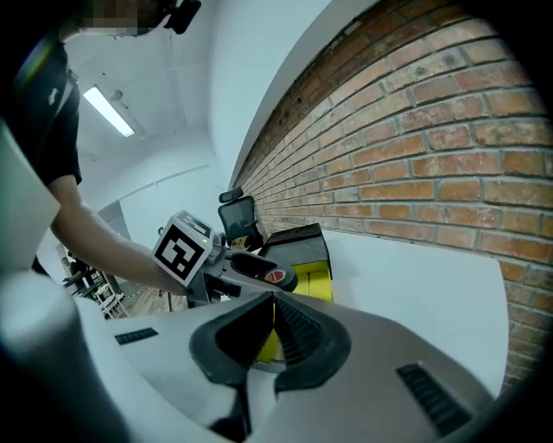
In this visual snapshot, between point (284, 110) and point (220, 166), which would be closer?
point (284, 110)

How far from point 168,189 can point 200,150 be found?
1065 millimetres

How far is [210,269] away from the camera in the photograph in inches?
6.11

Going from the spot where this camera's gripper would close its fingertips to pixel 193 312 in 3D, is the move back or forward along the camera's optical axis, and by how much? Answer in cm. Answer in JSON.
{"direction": "back", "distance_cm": 4.6}

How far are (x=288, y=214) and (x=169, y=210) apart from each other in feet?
8.685

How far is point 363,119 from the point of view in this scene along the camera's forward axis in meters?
0.289

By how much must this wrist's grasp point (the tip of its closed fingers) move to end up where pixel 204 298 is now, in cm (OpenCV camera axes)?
(-8.9, 4.5, 3.9)

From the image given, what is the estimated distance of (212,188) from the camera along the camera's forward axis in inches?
100.52

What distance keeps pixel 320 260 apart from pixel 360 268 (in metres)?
0.118

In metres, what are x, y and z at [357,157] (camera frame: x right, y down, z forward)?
(0.264, -0.219, 0.363)

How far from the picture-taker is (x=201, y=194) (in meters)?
2.478

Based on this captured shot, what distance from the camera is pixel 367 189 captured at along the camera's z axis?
1.225 ft

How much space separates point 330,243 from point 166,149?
135.40 inches

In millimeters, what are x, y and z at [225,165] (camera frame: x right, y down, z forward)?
(-778, -872, 1794)

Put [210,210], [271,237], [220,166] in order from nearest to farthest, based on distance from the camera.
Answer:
[271,237]
[220,166]
[210,210]

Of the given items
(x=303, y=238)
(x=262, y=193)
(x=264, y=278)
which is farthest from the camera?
(x=262, y=193)

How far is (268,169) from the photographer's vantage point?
969mm

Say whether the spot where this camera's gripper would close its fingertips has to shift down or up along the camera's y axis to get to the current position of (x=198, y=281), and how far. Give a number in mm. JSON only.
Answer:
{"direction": "down", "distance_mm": 20}

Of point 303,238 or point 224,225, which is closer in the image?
point 303,238

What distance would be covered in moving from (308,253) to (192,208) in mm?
2811

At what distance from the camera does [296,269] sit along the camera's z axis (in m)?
0.324

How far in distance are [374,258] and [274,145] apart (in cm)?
81.4

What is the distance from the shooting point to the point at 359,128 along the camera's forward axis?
314 millimetres

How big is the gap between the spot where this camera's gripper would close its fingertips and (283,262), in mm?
233

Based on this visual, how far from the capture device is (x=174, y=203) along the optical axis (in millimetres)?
2272

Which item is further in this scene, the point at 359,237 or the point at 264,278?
the point at 359,237

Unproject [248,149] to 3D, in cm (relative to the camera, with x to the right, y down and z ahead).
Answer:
(-23.8, -62.2, 99.3)
